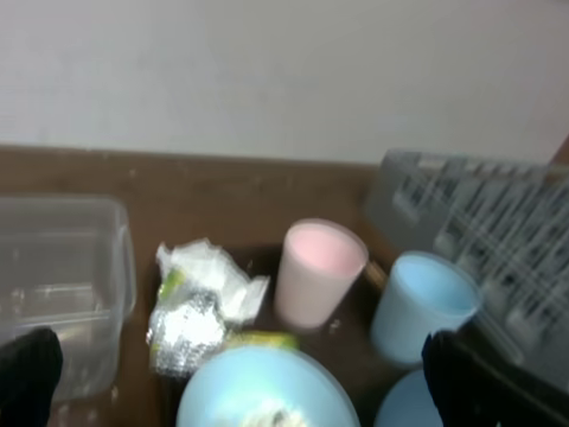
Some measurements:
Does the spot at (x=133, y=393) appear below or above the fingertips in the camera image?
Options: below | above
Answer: below
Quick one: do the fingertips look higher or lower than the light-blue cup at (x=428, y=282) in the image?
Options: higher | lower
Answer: lower
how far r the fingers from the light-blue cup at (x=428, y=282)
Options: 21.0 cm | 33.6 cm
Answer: 33.6 cm
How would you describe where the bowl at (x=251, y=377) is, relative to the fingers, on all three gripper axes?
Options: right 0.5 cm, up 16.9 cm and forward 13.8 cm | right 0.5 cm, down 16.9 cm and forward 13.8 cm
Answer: right 0.5 cm, down 16.9 cm and forward 13.8 cm
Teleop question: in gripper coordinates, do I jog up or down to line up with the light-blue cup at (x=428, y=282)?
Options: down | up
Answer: down
